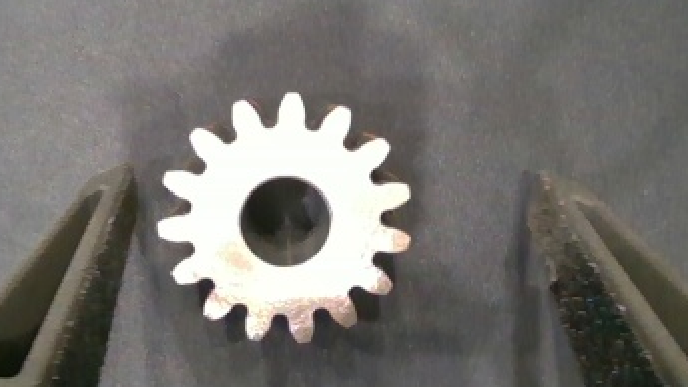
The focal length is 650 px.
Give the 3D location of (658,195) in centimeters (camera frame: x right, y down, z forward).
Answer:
(6.5, 0.1, 14.3)

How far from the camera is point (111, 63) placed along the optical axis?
0.127 metres

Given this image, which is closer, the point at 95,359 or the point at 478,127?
the point at 95,359

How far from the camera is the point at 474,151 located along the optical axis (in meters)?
0.138

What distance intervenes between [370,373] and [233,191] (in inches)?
2.32

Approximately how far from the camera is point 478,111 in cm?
13.7

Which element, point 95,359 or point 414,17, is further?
point 414,17

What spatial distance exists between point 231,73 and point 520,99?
0.059 m

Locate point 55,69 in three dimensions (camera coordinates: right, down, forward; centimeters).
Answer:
(-5.8, -2.5, 12.6)

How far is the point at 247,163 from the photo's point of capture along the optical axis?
0.106 m

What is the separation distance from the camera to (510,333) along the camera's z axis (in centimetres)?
14.4

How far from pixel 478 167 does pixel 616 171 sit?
0.096 feet

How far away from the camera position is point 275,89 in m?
0.131

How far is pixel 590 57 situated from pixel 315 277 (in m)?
0.074

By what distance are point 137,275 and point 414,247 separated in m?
0.059

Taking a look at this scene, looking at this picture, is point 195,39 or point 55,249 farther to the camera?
point 195,39

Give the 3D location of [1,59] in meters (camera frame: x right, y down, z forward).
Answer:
(-0.069, -0.027, 0.125)

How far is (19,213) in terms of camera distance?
0.129m

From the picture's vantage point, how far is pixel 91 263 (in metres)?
0.091

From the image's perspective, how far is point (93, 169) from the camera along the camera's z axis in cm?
13.0

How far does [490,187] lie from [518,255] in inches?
0.63
